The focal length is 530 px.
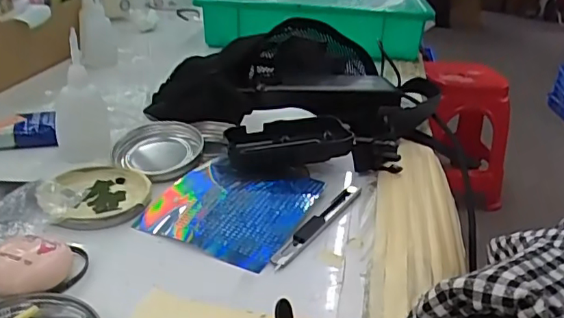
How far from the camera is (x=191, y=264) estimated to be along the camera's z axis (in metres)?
0.353

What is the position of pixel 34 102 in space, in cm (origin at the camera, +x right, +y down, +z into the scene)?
(-28.7, -6.5, 61.8)

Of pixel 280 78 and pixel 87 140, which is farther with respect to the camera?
pixel 280 78

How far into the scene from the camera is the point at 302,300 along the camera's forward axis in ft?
1.069

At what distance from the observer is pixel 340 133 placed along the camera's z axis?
0.492m

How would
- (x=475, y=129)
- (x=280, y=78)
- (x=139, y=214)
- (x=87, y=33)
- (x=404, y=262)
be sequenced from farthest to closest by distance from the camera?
(x=475, y=129) > (x=87, y=33) > (x=280, y=78) > (x=139, y=214) > (x=404, y=262)

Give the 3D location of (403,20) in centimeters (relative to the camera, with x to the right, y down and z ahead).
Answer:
(18.4, -21.0, 80.6)

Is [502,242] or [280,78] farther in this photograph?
[280,78]

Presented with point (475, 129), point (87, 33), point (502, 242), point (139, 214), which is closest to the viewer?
point (502, 242)

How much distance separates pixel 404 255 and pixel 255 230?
0.106 metres

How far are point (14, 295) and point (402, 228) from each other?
256 mm

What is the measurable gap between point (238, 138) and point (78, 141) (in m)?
0.140

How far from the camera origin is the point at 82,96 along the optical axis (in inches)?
18.11

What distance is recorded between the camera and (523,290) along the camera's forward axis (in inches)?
8.79

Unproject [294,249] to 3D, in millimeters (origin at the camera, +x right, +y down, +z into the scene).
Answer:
(9, 63, 372)

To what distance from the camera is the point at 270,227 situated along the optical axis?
1.274 feet

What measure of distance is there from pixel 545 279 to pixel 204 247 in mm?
213

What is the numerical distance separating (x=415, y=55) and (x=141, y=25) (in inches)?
19.65

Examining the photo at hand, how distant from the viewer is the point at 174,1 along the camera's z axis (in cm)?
116.4

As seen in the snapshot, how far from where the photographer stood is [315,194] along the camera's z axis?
1.425 ft

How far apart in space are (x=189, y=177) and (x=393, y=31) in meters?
0.478

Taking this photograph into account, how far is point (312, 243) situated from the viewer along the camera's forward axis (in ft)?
1.244

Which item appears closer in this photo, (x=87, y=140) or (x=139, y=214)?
(x=139, y=214)
